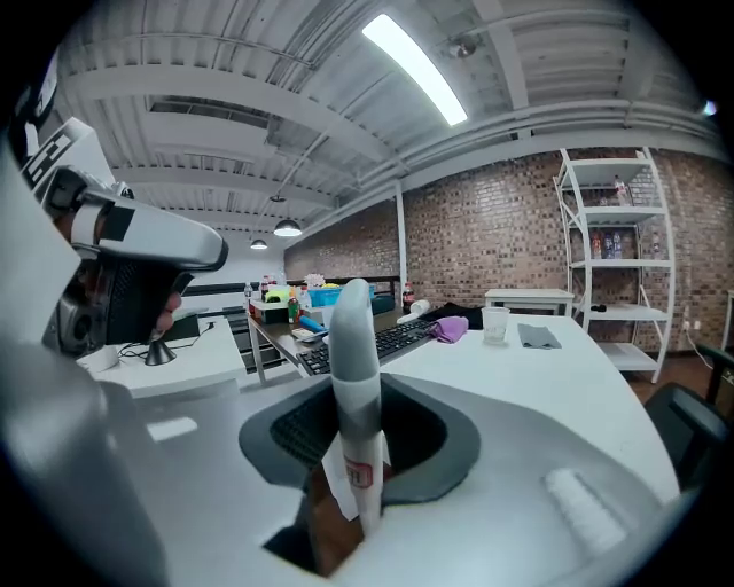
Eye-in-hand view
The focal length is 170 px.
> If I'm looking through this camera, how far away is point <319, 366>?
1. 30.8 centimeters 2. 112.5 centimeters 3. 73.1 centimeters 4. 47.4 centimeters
1.
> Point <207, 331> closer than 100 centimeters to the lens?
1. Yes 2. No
1.
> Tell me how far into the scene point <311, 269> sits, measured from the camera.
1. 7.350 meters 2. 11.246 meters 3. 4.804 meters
3.
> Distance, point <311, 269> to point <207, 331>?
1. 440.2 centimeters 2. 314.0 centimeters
1.
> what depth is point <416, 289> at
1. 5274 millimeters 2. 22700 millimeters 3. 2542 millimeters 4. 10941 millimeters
3.
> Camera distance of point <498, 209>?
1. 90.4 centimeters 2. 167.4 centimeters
2.
